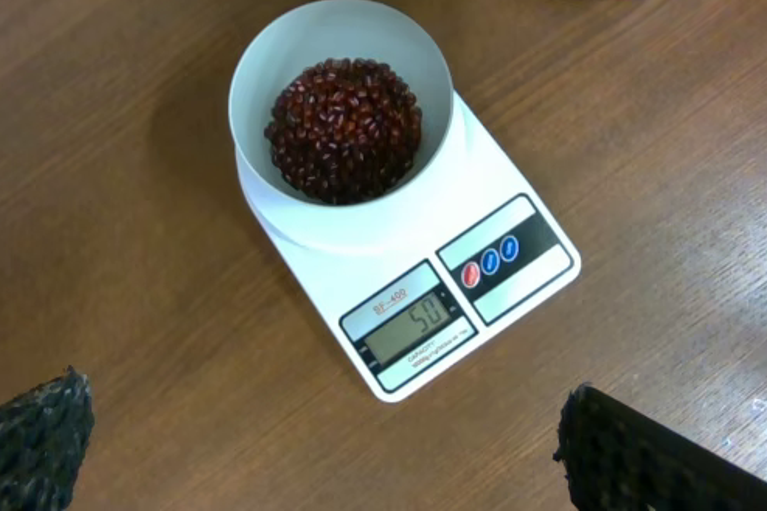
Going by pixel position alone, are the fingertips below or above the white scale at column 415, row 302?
Below.
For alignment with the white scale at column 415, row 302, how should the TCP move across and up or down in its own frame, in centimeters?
5.0 cm to the right, 10.4 cm down.
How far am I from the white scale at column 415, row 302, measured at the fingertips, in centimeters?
About 22.2 cm.
